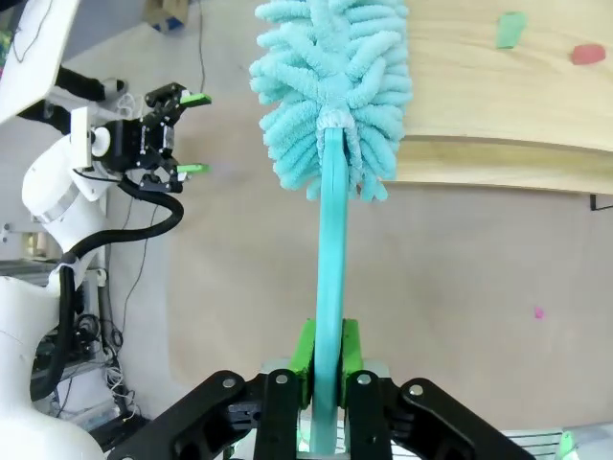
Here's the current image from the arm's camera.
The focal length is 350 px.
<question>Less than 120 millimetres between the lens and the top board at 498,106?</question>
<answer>no</answer>
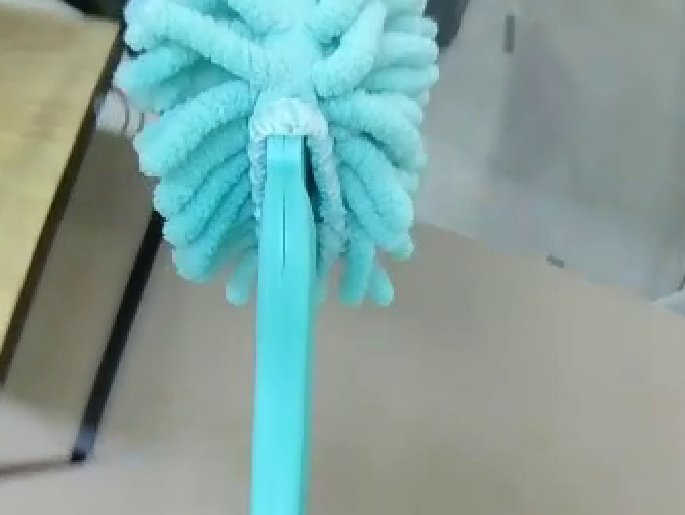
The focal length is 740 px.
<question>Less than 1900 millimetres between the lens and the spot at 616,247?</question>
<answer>yes</answer>
